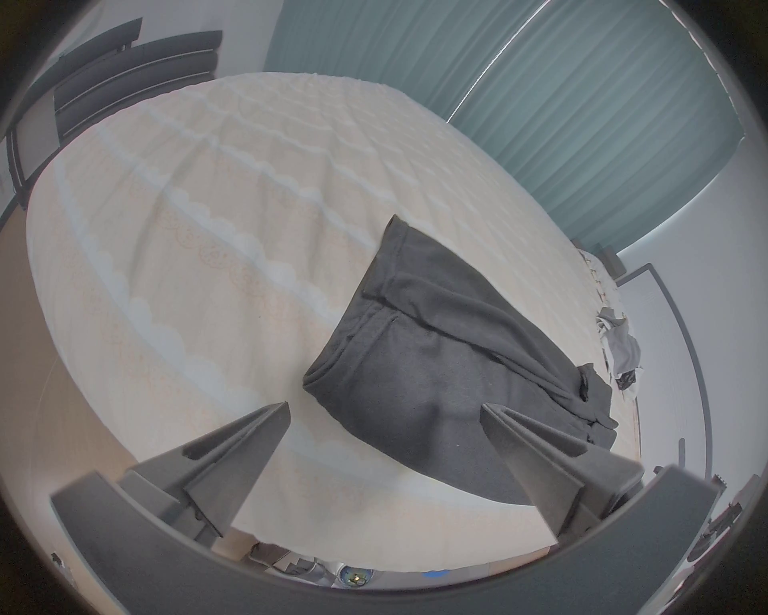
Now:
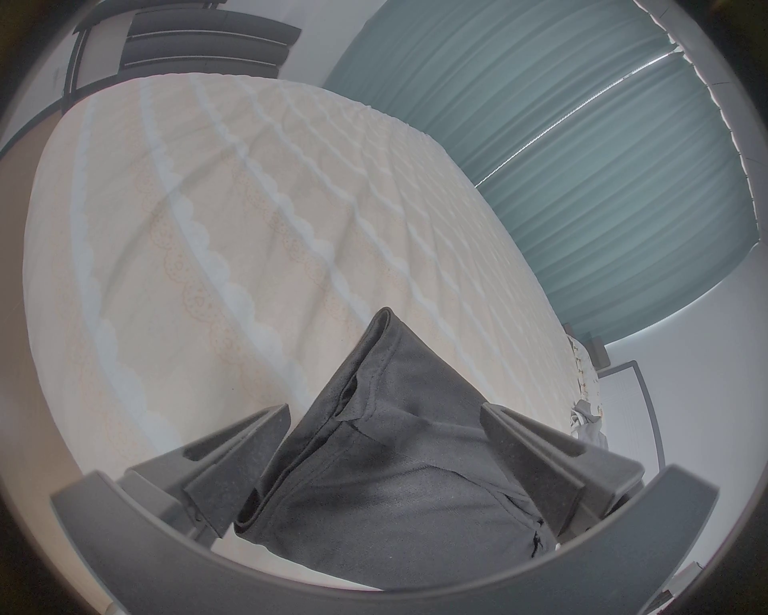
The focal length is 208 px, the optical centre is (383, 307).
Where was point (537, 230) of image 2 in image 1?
[522, 151]
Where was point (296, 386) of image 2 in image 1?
[317, 305]
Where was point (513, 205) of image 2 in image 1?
[491, 129]
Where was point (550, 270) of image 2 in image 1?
[545, 187]
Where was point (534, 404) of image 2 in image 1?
[555, 310]
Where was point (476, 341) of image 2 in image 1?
[480, 251]
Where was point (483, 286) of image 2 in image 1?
[475, 204]
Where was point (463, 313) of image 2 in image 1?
[460, 228]
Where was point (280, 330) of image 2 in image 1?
[291, 261]
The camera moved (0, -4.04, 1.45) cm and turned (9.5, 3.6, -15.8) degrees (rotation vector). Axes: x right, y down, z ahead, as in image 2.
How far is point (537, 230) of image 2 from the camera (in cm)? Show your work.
In image 1: (522, 151)
Lens distortion: too large to triangulate
Depth by eye: about 120.6 cm
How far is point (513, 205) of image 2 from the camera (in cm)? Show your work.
In image 1: (491, 129)
Lens distortion: too large to triangulate
Depth by eye: about 121.1 cm
